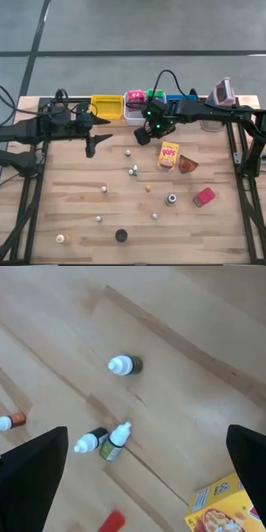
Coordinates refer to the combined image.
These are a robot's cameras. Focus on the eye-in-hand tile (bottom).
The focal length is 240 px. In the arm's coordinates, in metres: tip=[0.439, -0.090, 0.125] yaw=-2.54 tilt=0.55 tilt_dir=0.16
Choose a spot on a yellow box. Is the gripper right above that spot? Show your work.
Yellow box: at (232, 502)
Spot straight below the gripper: (210, 401)
Error right in the image ≈ 0.027 m
Error up in the image ≈ -0.070 m
Image right, in the arm's axes = (cos(yaw), sin(yaw)) = (cos(-2.54), sin(-2.54)) = (-0.824, -0.566)
Image up, in the arm's axes = (-sin(yaw), cos(yaw)) = (0.566, -0.824)
Move = error right × image right + error up × image up = 0.027 × (-0.824, -0.566) + (-0.070) × (0.566, -0.824) = (-0.062, 0.042) m
Target = tip + move = (0.439, -0.090) + (-0.062, 0.042) = (0.377, -0.048) m
Length of the move = √((-0.062)² + 0.042²) = 0.075 m
Lined up (within 0.02 m)? 0.075 ≥ 0.02, so no
